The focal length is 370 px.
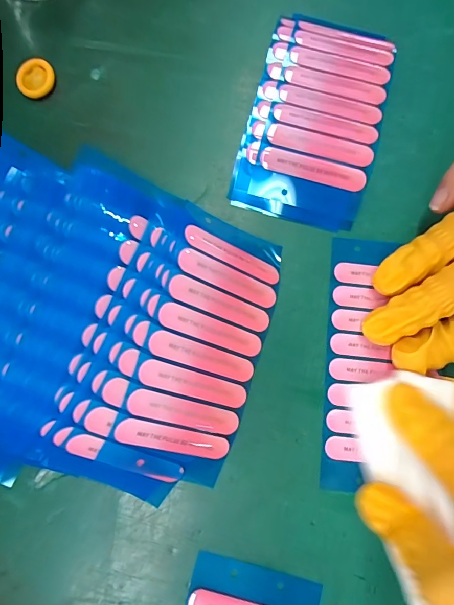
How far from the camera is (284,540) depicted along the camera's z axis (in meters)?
0.16

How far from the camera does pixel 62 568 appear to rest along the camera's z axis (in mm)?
155

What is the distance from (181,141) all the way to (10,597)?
0.728 ft

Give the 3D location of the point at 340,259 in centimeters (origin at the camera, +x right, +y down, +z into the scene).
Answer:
(5.7, -2.2, 18.4)

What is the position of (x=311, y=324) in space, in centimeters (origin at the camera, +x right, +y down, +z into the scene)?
(4.1, 1.0, 17.8)

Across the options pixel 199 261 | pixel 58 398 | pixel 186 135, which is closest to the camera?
pixel 58 398

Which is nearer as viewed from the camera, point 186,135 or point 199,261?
point 199,261

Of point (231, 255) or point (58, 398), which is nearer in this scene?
point (58, 398)

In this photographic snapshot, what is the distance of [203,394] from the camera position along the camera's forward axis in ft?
0.50

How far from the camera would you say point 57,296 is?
140mm

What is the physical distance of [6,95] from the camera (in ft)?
0.64

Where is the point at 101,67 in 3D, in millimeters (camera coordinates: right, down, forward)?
(-68, -129, 201)

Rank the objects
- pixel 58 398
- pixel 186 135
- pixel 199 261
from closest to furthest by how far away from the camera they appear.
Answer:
pixel 58 398, pixel 199 261, pixel 186 135

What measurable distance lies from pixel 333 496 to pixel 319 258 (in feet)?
0.36

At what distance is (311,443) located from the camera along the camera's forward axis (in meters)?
0.17

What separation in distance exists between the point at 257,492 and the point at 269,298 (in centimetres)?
8.6

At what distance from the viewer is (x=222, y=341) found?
158 millimetres

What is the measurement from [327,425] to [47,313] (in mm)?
128

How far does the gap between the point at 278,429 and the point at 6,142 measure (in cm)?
17.8

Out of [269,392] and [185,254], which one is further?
[269,392]

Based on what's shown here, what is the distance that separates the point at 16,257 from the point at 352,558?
18.6cm

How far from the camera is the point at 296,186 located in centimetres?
18.0

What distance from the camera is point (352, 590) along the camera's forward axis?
15.5 cm
